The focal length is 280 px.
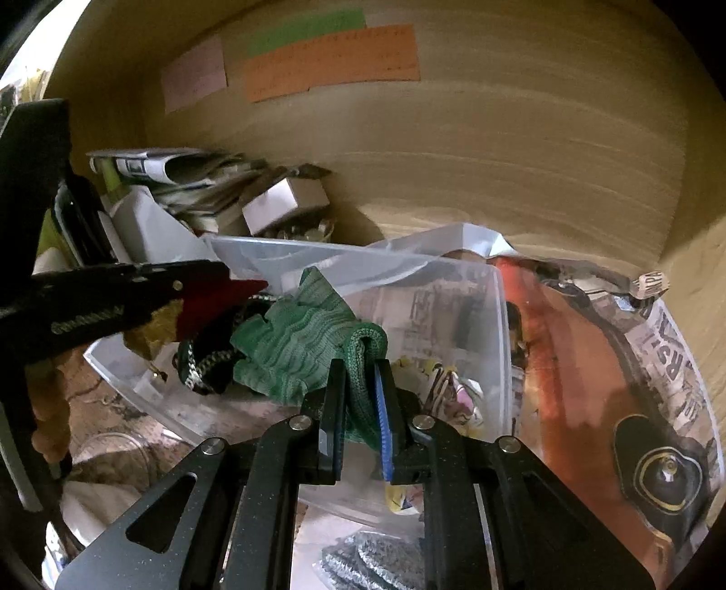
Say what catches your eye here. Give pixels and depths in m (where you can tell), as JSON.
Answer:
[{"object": "green knitted glove", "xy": [295, 345], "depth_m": 0.135}, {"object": "dark bottle", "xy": [77, 223]}, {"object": "clear plastic bin", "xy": [495, 318]}, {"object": "orange printed newspaper", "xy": [590, 363], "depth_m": 0.172}, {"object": "small white box", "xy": [286, 200], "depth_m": 0.259}]

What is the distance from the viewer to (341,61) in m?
0.205

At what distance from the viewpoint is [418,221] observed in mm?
301

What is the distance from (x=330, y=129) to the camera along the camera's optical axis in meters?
0.262

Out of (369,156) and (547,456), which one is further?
(369,156)

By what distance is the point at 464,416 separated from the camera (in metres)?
0.110

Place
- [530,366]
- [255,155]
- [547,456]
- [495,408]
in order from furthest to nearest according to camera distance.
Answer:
[255,155], [530,366], [547,456], [495,408]

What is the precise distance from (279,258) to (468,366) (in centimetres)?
17.6

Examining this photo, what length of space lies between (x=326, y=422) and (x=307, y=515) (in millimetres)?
99

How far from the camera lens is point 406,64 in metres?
0.190

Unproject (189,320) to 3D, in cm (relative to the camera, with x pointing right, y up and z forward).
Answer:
(-9.5, -1.1, 14.0)

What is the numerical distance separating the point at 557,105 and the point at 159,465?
0.451 m

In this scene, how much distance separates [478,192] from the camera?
9.94 inches

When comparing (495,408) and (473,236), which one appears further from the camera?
(473,236)

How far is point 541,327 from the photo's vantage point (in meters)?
0.212

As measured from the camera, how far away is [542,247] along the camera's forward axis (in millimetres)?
257

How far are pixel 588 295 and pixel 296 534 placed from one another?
1.189ft

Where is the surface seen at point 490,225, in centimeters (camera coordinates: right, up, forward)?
(14.4, 8.1, 27.0)
